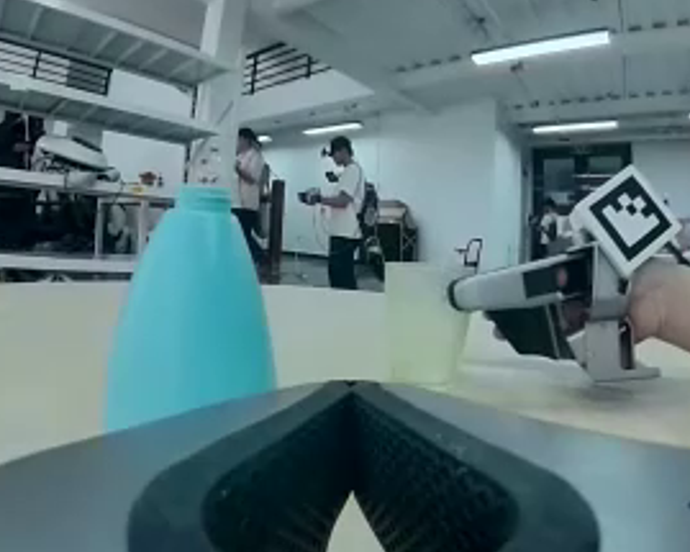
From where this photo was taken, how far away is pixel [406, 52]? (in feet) Around 12.2 feet
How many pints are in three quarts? There are six pints in three quarts.
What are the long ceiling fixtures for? Lighting the room.
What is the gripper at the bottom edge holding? Nothing; its jaws look empty.
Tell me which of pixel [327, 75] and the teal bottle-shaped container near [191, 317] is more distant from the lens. Pixel [327, 75]
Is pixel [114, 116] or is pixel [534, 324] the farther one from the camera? Pixel [114, 116]
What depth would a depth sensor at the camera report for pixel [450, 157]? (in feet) Around 16.1 feet
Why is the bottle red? It's not red; it's teal.
